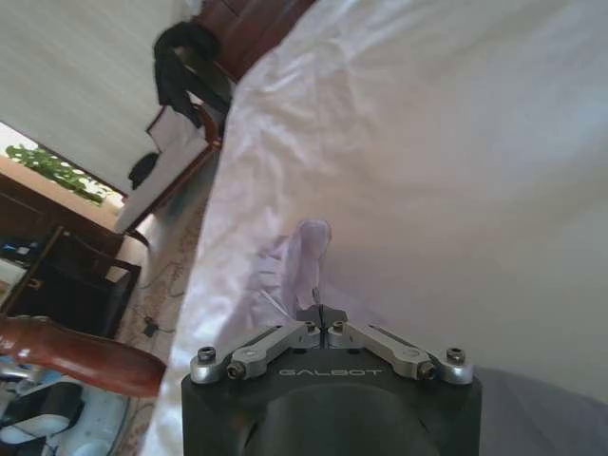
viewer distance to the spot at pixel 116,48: 3.21 meters
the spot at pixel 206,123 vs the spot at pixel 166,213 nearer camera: the spot at pixel 206,123
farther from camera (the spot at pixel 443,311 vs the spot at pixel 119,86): the spot at pixel 119,86
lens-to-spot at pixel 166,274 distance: 2.97 meters
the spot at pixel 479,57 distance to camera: 0.49 meters
